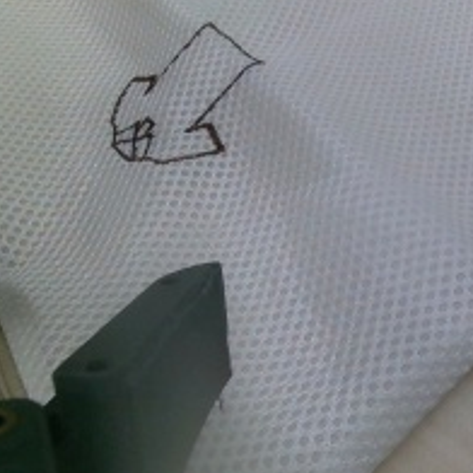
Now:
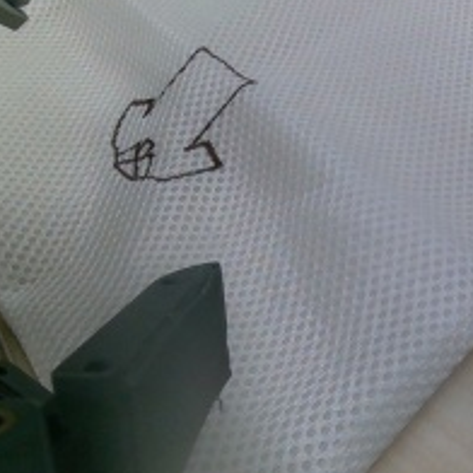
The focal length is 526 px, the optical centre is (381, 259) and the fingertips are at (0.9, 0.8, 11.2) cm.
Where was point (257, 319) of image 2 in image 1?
[252, 315]
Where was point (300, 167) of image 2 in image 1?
[306, 155]
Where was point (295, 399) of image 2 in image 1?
[288, 404]
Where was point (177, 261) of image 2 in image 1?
[172, 250]
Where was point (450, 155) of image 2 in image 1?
[464, 149]
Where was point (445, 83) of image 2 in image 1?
[463, 71]
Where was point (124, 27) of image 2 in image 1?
out of view
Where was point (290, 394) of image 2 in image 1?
[283, 398]
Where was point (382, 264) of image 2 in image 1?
[388, 263]
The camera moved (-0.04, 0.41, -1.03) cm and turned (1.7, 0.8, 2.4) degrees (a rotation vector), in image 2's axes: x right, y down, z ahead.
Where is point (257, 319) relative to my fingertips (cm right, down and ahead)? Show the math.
In image 1: (252, 315)
Lens distortion: small
Without the rotation = (252, 315) rotated by (-1.7, -0.8, -2.4) degrees = (246, 337)
Disparity in y = 337 - 319 = 18 px
Pixels from centre = 337 - 259 = 78 px
Depth = (focal length · move down - pixels from centre · move ahead) / disparity = (526 · 0.41 - 78 · (-1.03)) / 18 = (215.66 - (-80.34)) / 18 = 296 / 18 = 16.4 cm
Right of the camera = (x - centre x) · depth / focal length = (257 - 381) · 16.4 / 526 = -3.9 cm
Down from the camera = (y - centre y) · depth / focal length = (319 - 259) · 16.4 / 526 = 1.9 cm
Offset = (right, down, depth) - fingertips = (-3.9, 1.9, 16.4) - (0.9, 0.8, 11.2) = (-4.8, 1.1, 5.2) cm
If I closed now, would that point be between the fingertips? no
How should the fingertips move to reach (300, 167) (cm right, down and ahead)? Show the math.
In image 1: (306, 155)
Lens distortion: small
Without the rotation = (306, 155) rotated by (-1.7, -0.8, -2.4) degrees = (295, 174)
Disparity in y = 174 - 167 = 7 px, too small to triangulate
Estimated depth ≈ 19.3 cm
Right of the camera = (x - centre x) · depth / focal length = (300 - 381) · 19.3 / 526 = -3.0 cm
Down from the camera = (y - centre y) · depth / focal length = (167 - 259) · 19.3 / 526 = -3.4 cm
Offset = (right, down, depth) - fingertips = (-3.0, -3.4, 19.3) - (0.9, 0.8, 11.2) = (-3.9, -4.2, 8.1) cm
If I closed now, would that point be between the fingertips? no
